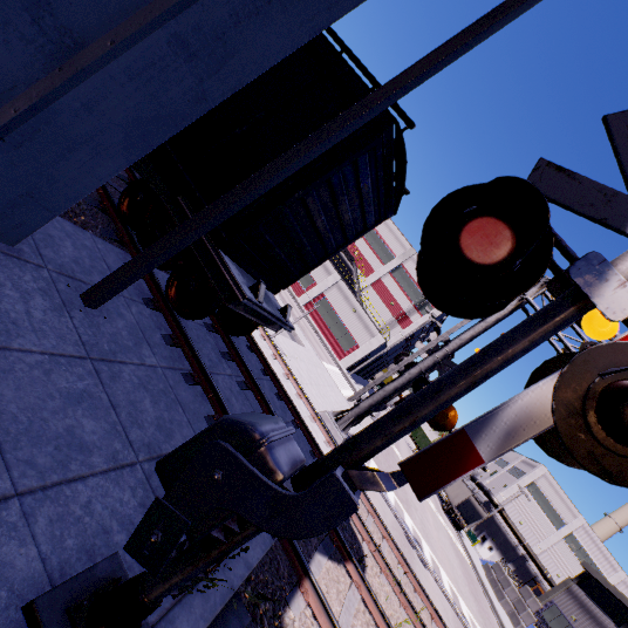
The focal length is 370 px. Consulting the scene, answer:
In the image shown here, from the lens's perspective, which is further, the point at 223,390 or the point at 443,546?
the point at 443,546

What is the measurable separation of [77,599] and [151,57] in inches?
163

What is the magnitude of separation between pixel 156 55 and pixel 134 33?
0.70 feet

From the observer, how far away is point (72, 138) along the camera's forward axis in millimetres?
3636

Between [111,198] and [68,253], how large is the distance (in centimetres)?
253

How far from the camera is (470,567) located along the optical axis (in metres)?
29.5

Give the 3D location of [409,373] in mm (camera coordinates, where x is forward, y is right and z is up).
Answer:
(12646, 3316, -2046)

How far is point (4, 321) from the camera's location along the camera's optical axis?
3.49m

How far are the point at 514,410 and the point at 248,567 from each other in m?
3.62

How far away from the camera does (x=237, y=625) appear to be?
3.84 meters

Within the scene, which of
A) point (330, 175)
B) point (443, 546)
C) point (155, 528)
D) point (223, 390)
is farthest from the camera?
point (443, 546)

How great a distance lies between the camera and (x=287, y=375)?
39.0ft

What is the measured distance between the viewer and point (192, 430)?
506cm

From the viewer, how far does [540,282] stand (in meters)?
12.4

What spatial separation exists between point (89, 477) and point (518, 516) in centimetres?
6413

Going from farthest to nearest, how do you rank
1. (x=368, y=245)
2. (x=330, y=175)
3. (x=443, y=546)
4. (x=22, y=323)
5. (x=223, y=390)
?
(x=368, y=245) → (x=443, y=546) → (x=223, y=390) → (x=330, y=175) → (x=22, y=323)

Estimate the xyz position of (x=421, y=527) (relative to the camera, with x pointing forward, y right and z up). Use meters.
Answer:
(19.26, 5.74, -11.38)

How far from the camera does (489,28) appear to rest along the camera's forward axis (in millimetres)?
4426

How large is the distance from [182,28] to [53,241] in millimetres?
3142

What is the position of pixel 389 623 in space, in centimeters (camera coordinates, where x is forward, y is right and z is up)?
(636, 134, -545)

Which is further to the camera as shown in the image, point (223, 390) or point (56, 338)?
point (223, 390)

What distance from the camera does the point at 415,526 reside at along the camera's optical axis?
703 inches

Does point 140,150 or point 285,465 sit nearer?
point 285,465
